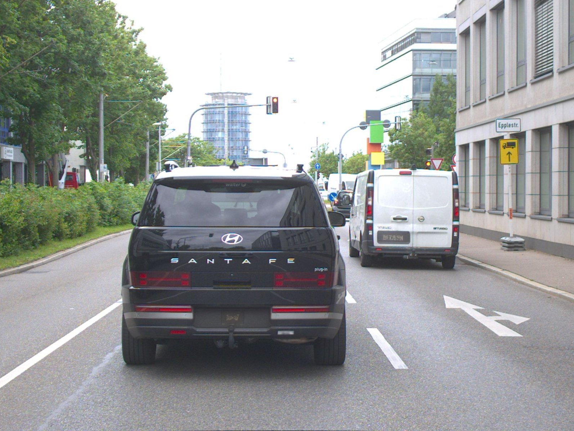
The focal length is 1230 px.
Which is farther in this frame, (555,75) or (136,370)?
(555,75)

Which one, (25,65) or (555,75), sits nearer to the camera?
(555,75)

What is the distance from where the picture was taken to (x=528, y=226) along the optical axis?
3025 cm

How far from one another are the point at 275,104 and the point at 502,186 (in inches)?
1348

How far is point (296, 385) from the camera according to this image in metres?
9.84

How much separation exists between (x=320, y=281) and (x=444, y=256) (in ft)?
46.9

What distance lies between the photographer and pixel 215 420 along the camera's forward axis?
27.3 ft

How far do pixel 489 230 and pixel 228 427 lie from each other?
28.3 metres

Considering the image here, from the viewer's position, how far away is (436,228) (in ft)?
76.4

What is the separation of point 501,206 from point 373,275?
12772 mm

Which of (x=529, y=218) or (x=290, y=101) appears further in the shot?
(x=290, y=101)

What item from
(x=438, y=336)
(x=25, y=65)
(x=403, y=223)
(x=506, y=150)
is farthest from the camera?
(x=25, y=65)

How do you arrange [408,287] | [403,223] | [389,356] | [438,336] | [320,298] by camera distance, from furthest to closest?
[403,223] > [408,287] > [438,336] > [389,356] > [320,298]

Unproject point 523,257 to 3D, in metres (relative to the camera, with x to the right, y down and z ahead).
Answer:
(5.08, 0.90, 26.48)

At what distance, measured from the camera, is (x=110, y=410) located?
28.1ft

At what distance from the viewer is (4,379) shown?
33.2 feet

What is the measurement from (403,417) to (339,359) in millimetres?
1683

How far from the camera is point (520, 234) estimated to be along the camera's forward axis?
31.4 m

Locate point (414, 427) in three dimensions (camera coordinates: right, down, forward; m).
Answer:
(0.83, 1.38, 8.08)

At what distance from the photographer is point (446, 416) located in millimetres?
8512

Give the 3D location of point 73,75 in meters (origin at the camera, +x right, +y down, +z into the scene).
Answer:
(-10.17, -6.62, 58.40)

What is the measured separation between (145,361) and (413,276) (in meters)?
12.8

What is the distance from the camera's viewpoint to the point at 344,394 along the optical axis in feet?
30.4
